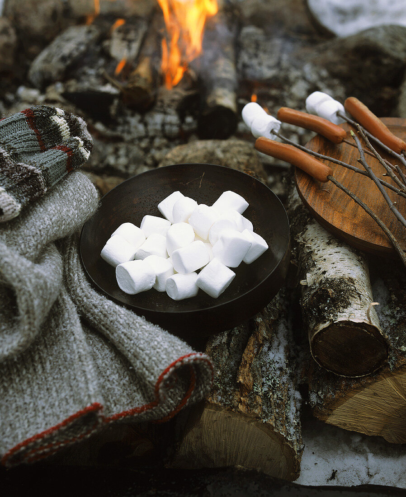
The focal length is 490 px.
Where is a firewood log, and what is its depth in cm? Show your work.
Pixel: (336, 299)
Endpoints: (292, 187), (362, 375)
Apparent size = √((362 - 292)² + (375 - 187)²) = 201 px
Actual size ≈ 22.0 cm
Depth = focal length × actual size / apparent size = 490 × 22.0 / 201 = 53.6 cm
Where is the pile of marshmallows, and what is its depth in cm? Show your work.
Pixel: (184, 247)
Endpoints: (108, 262), (252, 231)
Apparent size = √((252 - 108)² + (262 - 231)²) = 147 px
Actual size ≈ 17.0 cm
Depth = focal length × actual size / apparent size = 490 × 17.0 / 147 = 56.7 cm
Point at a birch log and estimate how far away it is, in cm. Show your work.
Pixel: (248, 401)
Endpoints: (233, 465), (281, 291)
Apparent size = √((281 - 233)² + (465 - 291)²) = 180 px
Actual size ≈ 20.1 cm
Depth = focal length × actual size / apparent size = 490 × 20.1 / 180 = 54.7 cm
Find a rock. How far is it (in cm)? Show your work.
Pixel: (218, 155)
Endpoints: (170, 151), (258, 159)
Apparent size = √((258 - 170)² + (159 - 151)²) = 88 px
Actual size ≈ 14.9 cm
Depth = focal length × actual size / apparent size = 490 × 14.9 / 88 = 83.0 cm
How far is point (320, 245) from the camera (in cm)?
61.8
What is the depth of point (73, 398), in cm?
44.7
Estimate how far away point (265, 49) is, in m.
1.09
